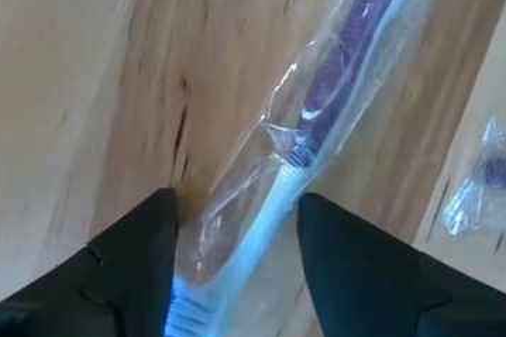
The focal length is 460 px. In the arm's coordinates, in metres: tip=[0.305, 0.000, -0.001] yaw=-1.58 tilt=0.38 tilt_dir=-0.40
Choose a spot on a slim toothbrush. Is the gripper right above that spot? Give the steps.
Slim toothbrush: pixel (307, 151)
Where the gripper would land: (238, 220)
Offset right in the picture ≈ 0.012 m
Offset up in the picture ≈ 0.016 m
Picture right, in the arm's axes = (cos(yaw), sin(yaw)) = (cos(-1.58), sin(-1.58)) = (-0.009, -1.000)
Picture up, in the arm's axes = (-sin(yaw), cos(yaw)) = (1.000, -0.009)
Move = offset right × picture right + offset up × picture up = 0.012 × (-0.009, -1.000) + 0.016 × (1.000, -0.009) = (0.016, -0.012) m
Target = tip + move = (0.305, 0.000) + (0.016, -0.012) = (0.321, -0.012) m
Length of the move = √(0.016² + (-0.012)²) = 0.02000 m
Lined up (within 0.02 m)? 0.02000 ≥ 0.02, so no
